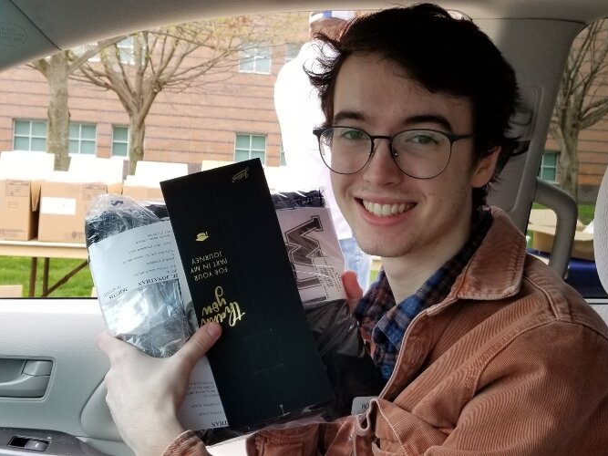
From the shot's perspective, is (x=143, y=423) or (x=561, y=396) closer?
(x=561, y=396)

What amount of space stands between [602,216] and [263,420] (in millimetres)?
909

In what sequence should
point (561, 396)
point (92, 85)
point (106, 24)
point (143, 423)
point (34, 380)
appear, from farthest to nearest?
1. point (92, 85)
2. point (34, 380)
3. point (106, 24)
4. point (143, 423)
5. point (561, 396)

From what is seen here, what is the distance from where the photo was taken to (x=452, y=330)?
1.34 m

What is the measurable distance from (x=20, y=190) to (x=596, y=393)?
2056 millimetres

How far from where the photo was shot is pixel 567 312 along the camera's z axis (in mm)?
1256

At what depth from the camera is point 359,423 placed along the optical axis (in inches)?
53.6

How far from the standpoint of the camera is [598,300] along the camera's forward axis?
8.03 feet

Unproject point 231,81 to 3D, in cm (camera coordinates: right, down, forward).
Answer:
(-39, -77, 431)

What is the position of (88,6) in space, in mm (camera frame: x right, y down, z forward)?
(-450, -463, 1709)

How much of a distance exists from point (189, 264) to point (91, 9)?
2.24 ft

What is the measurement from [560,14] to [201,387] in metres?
1.49

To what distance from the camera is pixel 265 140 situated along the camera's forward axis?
358 cm

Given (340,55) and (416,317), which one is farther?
(340,55)

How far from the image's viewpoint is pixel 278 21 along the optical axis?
9.15 feet

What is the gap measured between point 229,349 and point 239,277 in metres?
0.12

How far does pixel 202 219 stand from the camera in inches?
54.0

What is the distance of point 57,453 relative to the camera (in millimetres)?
2190

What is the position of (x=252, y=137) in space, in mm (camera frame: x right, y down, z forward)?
(-236, -419, 3768)

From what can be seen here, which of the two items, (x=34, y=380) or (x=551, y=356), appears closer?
(x=551, y=356)

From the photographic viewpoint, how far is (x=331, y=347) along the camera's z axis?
4.62 ft

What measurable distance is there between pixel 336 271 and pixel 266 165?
0.92 m

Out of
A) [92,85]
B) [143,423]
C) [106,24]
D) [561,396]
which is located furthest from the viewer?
[92,85]
